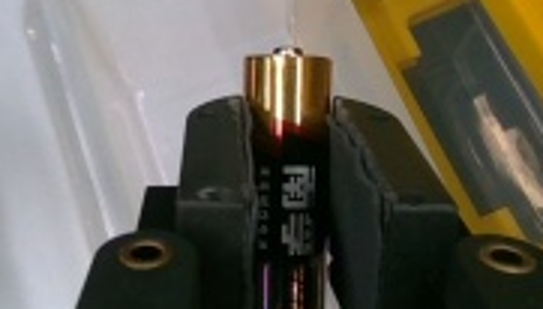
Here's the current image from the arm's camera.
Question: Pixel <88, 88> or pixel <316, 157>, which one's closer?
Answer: pixel <316, 157>

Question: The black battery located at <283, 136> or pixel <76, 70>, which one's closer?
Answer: black battery located at <283, 136>

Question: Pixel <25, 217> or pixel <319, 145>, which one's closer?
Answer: pixel <319, 145>

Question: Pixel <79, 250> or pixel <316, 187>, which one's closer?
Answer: pixel <316, 187>

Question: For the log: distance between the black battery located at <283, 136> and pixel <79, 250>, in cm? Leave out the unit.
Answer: 26.9

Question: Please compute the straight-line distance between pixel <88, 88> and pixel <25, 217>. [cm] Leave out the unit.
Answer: 20.7

